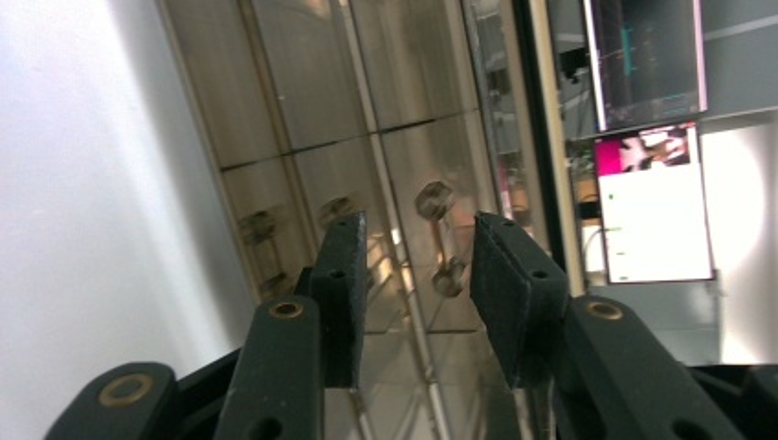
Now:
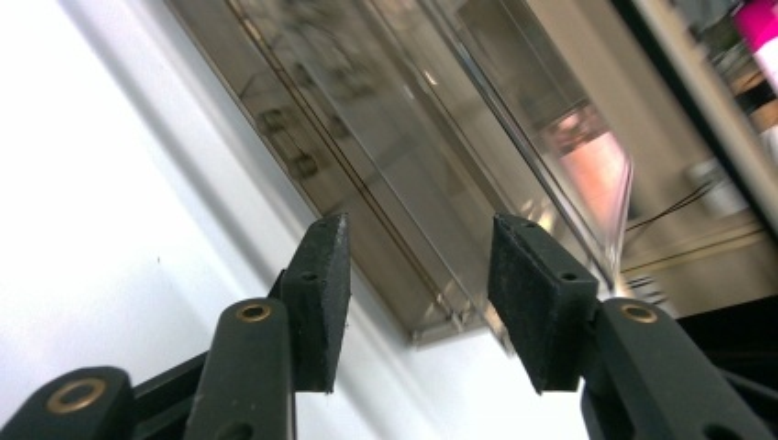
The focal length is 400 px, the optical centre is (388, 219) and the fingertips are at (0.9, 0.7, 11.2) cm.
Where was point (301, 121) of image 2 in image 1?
[289, 223]
